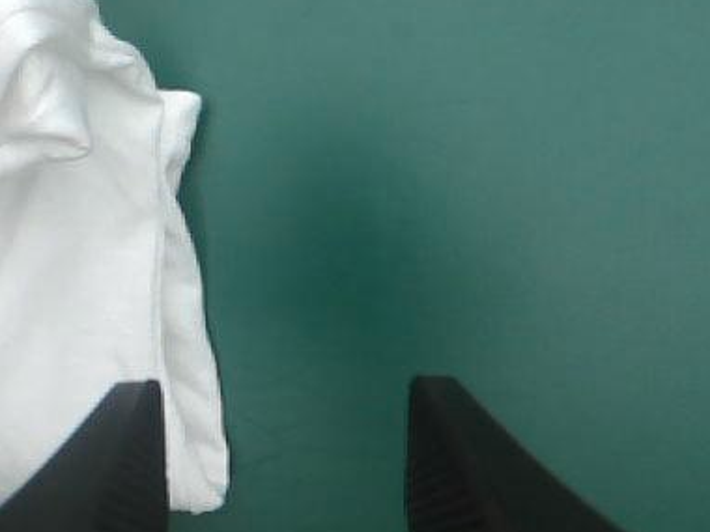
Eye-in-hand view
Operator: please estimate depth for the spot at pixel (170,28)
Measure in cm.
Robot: Roughly 24.8 centimeters from the viewpoint.
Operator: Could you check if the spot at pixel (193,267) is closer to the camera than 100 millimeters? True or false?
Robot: False
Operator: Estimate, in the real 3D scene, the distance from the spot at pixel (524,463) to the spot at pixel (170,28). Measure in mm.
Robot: Around 185 millimeters.
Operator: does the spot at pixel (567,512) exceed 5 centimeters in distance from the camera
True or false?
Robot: True
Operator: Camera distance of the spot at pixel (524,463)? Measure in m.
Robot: It's 0.098 meters away.
